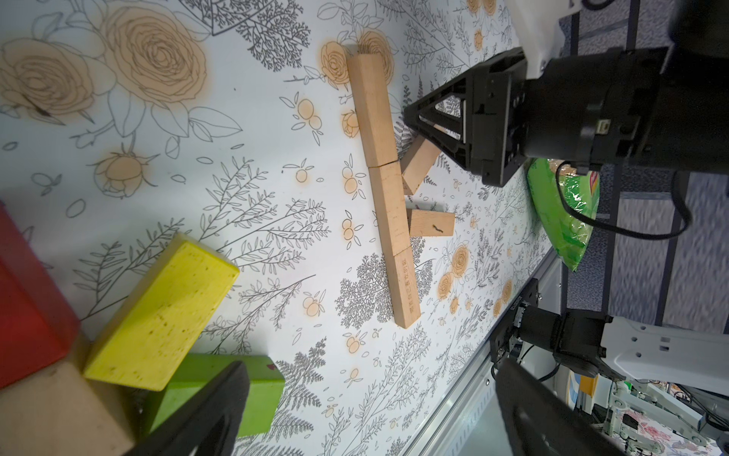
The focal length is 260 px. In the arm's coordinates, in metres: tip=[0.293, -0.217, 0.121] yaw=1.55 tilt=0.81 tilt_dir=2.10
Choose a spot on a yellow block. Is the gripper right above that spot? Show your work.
Yellow block: pixel (162, 312)
Going straight down, the gripper lands at: (266, 297)
Gap right in the picture ≈ -0.055 m
Gap up in the picture ≈ 0.015 m, ignoring height (the point only appears below the landing spot because of the viewpoint)
Picture right, in the arm's axes = (cos(yaw), sin(yaw)) = (cos(1.55), sin(1.55)) = (0.021, 1.000)
Picture up, in the arm's axes = (-sin(yaw), cos(yaw)) = (-1.000, 0.021)
Move = gap right × picture right + gap up × picture up = -0.055 × (0.021, 1.000) + 0.015 × (-1.000, 0.021) = (-0.016, -0.055) m
New position = tip + move = (0.293, -0.217) + (-0.016, -0.055) = (0.277, -0.272) m
Length of the move = √((-0.016)² + (-0.055)²) = 0.057 m
Lined up (within 0.02 m)? 0.057 ≥ 0.02, so no
